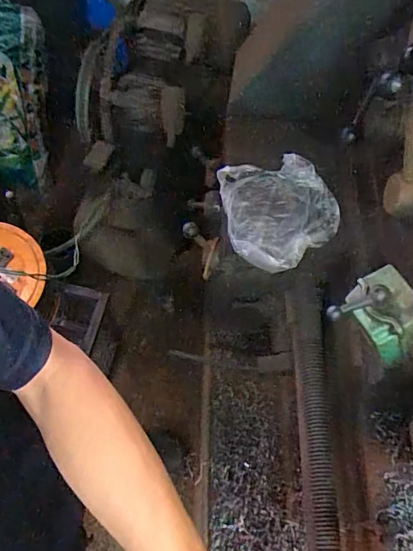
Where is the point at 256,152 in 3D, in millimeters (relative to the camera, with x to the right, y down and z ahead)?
(96, -234, 914)

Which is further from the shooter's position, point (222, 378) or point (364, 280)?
point (222, 378)

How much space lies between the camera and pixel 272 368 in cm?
99.5

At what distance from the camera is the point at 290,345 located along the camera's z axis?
954 millimetres

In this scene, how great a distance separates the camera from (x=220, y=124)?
97.3 centimetres

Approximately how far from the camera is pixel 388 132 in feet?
2.43

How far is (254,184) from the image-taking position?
87.6cm

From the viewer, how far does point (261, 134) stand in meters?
0.92

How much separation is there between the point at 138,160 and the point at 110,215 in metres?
0.21

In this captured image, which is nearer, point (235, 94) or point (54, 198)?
point (235, 94)

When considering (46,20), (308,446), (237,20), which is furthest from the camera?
(46,20)

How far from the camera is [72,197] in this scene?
1686 mm

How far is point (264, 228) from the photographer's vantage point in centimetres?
84.0

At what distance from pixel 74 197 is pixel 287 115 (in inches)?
39.70

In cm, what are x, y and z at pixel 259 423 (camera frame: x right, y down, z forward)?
(12.2, 34.1, 107.6)

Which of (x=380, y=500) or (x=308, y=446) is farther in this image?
(x=308, y=446)

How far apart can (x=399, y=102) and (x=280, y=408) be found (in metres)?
0.70

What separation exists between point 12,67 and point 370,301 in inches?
51.93

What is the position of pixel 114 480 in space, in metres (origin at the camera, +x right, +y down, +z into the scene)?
(-0.070, 0.155, 0.350)

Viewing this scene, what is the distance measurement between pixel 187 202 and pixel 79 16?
0.73 m

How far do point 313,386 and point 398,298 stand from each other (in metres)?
0.44

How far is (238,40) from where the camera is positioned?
4.175 ft

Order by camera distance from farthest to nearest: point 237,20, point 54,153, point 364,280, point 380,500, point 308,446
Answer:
point 54,153 → point 237,20 → point 308,446 → point 380,500 → point 364,280
